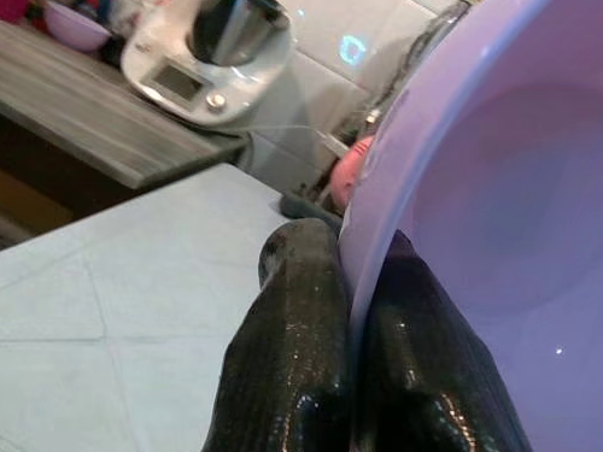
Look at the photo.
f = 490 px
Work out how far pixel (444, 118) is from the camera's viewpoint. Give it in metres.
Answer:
The z-distance from the camera to pixel (444, 118) is 0.061 m.
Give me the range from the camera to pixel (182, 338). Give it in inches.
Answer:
Measured from the camera, pixel (182, 338) is 13.0 in away.
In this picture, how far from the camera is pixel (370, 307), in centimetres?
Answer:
The distance between the lens and pixel (370, 307) is 6.8 cm.
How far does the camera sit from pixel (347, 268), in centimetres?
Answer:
The distance from the camera to pixel (347, 268) is 7.4 cm.
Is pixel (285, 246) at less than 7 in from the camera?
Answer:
Yes.
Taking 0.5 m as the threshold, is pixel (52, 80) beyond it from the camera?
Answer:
Yes.
